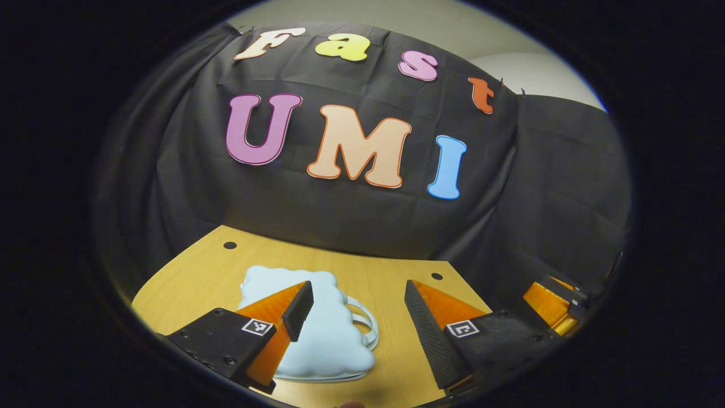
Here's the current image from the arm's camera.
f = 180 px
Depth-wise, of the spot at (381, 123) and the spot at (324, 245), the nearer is the spot at (381, 123).
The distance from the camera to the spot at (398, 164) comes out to 613mm.
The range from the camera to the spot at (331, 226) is 663mm.
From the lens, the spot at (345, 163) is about 584mm away.
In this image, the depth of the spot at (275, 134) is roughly 503mm.
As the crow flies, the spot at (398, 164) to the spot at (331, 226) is 354mm.
